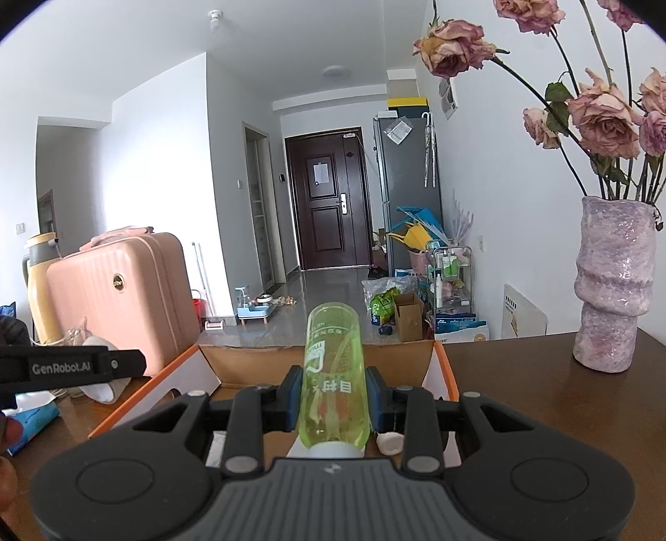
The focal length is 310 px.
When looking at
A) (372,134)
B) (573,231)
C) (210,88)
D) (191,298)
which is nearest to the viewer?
(191,298)

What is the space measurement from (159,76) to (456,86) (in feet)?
9.105

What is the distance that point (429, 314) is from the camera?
2.040m

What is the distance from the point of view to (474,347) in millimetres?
455

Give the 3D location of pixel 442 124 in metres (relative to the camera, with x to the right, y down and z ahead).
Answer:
(0.860, -1.393, 2.058)

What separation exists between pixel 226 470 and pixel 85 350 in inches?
4.24

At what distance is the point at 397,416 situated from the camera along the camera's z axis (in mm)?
92

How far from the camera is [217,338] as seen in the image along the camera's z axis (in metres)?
2.649

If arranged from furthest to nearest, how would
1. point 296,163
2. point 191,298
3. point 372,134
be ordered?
point 296,163
point 372,134
point 191,298

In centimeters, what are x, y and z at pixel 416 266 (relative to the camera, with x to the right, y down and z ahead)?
(69.8, -29.0, 255.7)

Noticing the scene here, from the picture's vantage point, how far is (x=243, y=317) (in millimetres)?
2854

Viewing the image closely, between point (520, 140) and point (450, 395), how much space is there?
1.103 meters

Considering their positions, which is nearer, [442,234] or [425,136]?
[442,234]

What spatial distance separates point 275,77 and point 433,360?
3931 millimetres

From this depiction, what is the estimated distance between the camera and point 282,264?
4041 mm

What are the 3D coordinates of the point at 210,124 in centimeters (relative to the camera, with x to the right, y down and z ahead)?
(-112.5, -161.0, 234.0)

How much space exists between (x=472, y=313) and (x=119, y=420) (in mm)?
1868

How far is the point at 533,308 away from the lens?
968 mm

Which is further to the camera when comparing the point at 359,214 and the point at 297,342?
the point at 359,214

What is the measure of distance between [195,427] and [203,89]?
3102 millimetres

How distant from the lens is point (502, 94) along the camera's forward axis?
0.913m

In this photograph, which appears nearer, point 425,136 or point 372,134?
point 425,136

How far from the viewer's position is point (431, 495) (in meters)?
0.046
